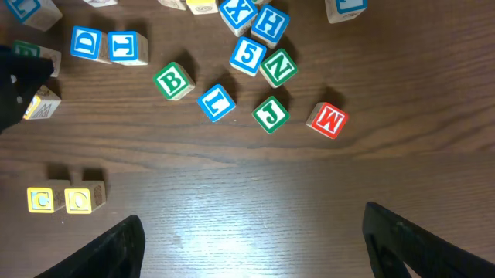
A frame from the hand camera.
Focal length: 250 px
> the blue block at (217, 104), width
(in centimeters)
~3.1 cm
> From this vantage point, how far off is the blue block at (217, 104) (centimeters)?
~26.7 cm
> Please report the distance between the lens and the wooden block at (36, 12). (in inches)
~10.3 in
